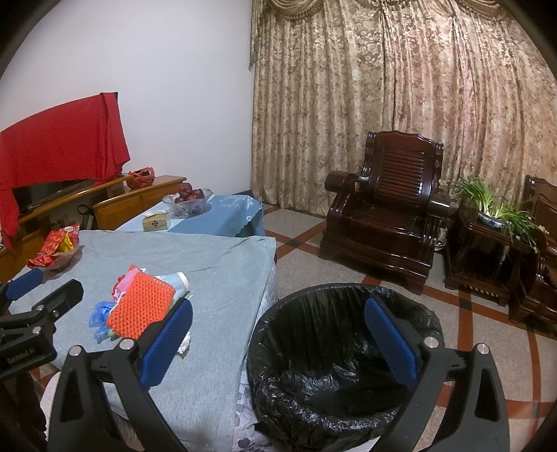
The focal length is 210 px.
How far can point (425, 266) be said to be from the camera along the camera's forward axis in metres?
1.05

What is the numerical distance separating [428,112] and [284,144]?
5.322 ft

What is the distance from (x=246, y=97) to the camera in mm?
2323

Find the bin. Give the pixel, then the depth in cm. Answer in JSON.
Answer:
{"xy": [345, 348], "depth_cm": 43.0}

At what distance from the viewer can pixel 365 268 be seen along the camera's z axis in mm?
1428

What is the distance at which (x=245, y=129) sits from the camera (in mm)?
2498

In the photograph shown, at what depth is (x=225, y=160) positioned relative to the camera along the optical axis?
241.1 centimetres

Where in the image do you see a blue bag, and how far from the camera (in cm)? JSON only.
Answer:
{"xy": [101, 311], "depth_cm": 32.5}

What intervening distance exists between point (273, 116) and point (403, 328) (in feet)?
8.89

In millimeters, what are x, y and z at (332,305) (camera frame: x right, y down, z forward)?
(120, 151, 451)

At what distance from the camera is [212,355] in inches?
12.34

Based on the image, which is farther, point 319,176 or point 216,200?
point 319,176

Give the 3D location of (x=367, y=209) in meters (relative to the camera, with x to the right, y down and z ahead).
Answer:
(0.674, -0.212, 1.525)

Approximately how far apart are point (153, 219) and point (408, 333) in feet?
3.08

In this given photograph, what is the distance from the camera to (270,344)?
333 millimetres

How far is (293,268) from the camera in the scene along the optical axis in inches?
57.25

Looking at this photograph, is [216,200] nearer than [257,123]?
Yes

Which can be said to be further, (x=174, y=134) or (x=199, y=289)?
(x=174, y=134)

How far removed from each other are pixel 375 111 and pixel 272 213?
1583 mm
